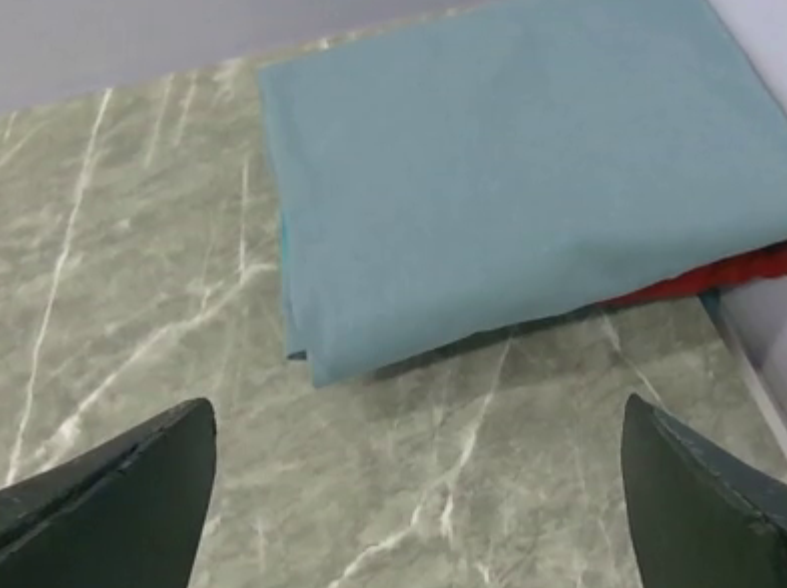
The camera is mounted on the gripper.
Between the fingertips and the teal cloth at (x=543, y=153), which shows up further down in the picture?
The fingertips.
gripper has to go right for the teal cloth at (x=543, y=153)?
Yes.
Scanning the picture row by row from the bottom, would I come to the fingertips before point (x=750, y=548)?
No.
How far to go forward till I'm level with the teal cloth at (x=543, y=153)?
Roughly 239 mm.
